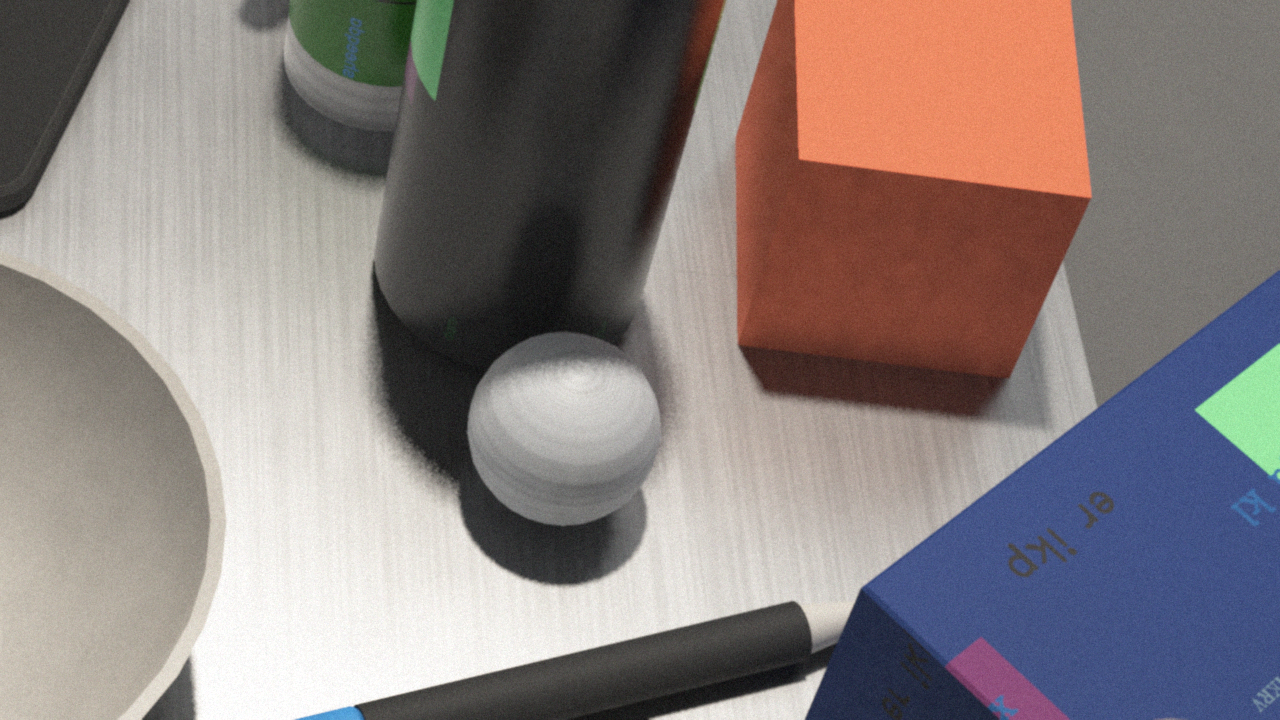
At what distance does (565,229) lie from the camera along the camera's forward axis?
23.71 inches

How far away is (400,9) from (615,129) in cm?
9.1

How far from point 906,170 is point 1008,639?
4.64 inches

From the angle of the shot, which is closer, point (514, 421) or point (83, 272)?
point (514, 421)

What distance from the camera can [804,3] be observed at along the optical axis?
2.109 feet

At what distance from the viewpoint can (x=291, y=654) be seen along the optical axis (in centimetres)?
59.3

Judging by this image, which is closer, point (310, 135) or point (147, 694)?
point (147, 694)

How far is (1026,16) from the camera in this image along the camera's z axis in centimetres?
65.3

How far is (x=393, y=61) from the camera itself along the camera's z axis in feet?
2.180

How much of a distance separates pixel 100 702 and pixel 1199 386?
0.729 feet

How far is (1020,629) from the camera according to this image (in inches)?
21.45

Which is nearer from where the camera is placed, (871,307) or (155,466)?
(155,466)

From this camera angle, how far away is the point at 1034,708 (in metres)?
0.535

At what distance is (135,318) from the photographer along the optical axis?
25.09 inches

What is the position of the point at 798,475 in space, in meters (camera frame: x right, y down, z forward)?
(0.034, 0.025, 0.643)

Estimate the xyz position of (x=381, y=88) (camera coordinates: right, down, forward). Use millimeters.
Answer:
(-58, -61, 671)

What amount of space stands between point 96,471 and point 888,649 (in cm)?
16.1
